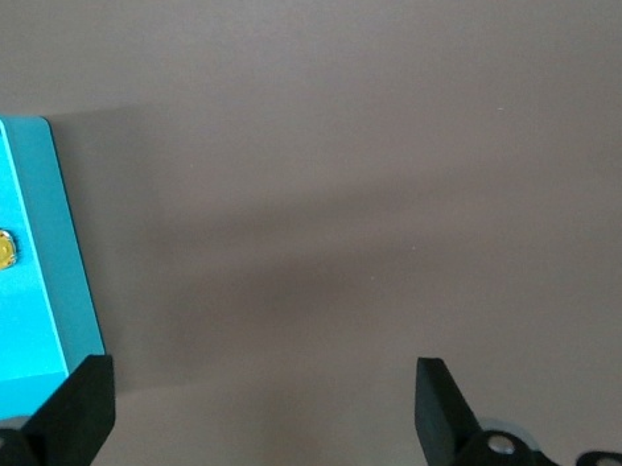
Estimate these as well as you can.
Q: Is the gripper going to be short of the bin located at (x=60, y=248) even after moving 150 mm in the direction it points?
A: yes
Q: Tell me whether the bin sits left of the fingers.
A: yes
